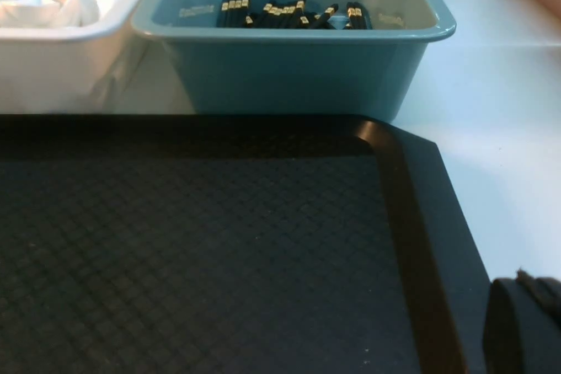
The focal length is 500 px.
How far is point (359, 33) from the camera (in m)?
0.34
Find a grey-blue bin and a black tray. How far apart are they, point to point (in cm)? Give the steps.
Grey-blue bin: at (254, 71), depth ≈ 36.0 cm
Black tray: at (207, 245), depth ≈ 30.1 cm
Gap across the image ≈ 11.9 cm
Depth gap = 36.0 - 30.1 = 5.9 cm
Distance = sqrt(gap across the image^2 + depth gap^2) = sqrt(11.9^2 + 5.9^2) = 13.3 cm
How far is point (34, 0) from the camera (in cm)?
41.1
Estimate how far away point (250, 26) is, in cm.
51.6
